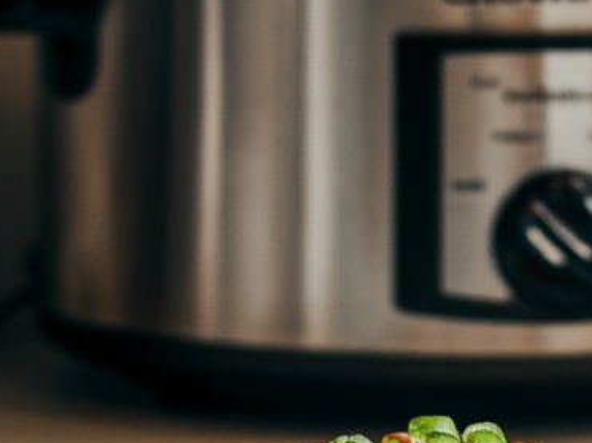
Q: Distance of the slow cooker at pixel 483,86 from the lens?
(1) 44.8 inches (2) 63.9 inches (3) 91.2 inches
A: (1)
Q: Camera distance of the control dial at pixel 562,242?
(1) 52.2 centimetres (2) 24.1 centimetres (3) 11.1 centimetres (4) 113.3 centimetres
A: (4)
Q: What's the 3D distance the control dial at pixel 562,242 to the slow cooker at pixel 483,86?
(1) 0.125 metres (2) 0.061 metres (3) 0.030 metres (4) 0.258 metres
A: (2)
